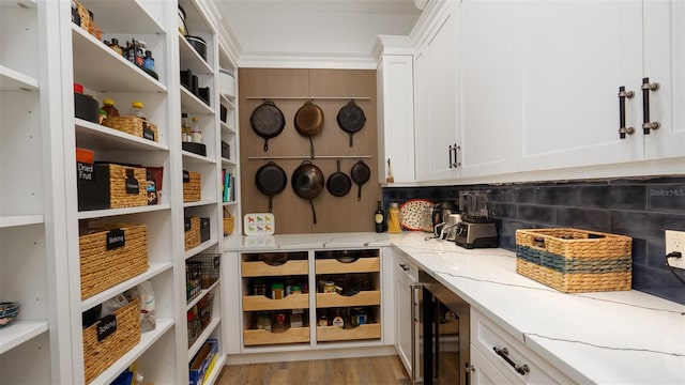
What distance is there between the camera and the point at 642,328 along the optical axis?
2.68 feet

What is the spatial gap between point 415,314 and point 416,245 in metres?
0.49

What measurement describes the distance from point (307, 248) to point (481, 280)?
1284 millimetres

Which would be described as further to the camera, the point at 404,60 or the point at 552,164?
the point at 404,60

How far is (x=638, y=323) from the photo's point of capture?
850mm

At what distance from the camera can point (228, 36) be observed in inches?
91.6

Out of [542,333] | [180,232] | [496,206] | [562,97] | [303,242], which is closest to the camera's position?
[542,333]

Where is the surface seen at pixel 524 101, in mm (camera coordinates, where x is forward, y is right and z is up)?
(1216, 708, 355)

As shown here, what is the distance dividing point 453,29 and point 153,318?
213 cm

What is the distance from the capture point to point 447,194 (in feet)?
8.96

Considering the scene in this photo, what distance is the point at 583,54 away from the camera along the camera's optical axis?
947mm

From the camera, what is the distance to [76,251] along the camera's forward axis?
0.89m

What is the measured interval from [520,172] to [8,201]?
1.63 meters

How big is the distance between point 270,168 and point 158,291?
1.47 m

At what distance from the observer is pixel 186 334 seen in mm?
1552

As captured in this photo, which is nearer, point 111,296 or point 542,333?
point 542,333

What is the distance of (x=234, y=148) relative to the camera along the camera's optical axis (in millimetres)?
2604

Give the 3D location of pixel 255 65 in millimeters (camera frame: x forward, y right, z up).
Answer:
(2723, -758, 1102)

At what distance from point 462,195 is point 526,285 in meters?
1.14

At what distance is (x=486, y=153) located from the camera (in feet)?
4.99

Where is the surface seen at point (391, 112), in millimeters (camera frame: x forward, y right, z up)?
(2537, 394, 646)

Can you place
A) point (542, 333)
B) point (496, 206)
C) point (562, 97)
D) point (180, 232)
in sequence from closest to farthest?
point (542, 333), point (562, 97), point (180, 232), point (496, 206)

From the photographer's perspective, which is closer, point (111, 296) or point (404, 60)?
point (111, 296)
